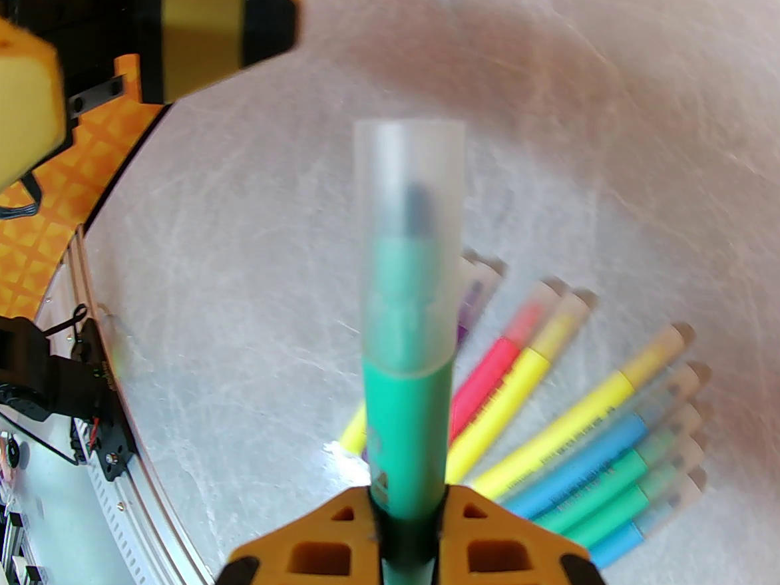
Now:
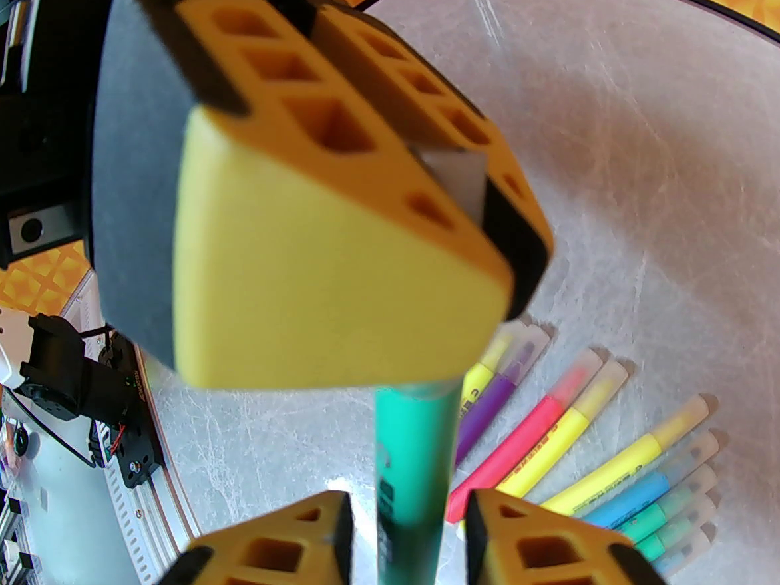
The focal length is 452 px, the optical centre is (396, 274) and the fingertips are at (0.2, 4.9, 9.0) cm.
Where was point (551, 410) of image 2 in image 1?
[505, 352]
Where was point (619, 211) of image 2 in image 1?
[565, 136]
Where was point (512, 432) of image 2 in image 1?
[467, 380]
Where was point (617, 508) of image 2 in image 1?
[590, 457]
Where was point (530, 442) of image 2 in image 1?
[486, 390]
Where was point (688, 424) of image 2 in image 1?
[662, 359]
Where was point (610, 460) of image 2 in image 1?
[578, 404]
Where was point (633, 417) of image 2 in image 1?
[599, 354]
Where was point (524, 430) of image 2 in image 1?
[479, 376]
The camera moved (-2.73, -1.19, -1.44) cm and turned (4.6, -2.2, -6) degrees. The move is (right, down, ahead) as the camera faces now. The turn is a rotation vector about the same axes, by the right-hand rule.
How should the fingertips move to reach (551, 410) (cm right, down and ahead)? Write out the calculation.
Match in image 1: (505, 352)
Lens distortion: too large to triangulate
Depth ≈ 23.0 cm
Right of the camera ≈ 8.6 cm
Down from the camera ≈ 7.5 cm
From the fingertips = (right, down, depth) − fingertips = (8.6, 7.5, 23.0) − (0.2, 4.9, 9.0) = (8.4, 2.6, 14.0) cm
If I closed now, would that point be between the fingertips? no
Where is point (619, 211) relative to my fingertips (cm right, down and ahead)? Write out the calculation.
Match in image 1: (565, 136)
Lens distortion: too large to triangulate
Depth ≈ 27.7 cm
Right of the camera ≈ 15.2 cm
Down from the camera ≈ -4.3 cm
From the fingertips = (right, down, depth) − fingertips = (15.2, -4.3, 27.7) − (0.2, 4.9, 9.0) = (15.0, -9.2, 18.7) cm
If I closed now, would that point be between the fingertips? no
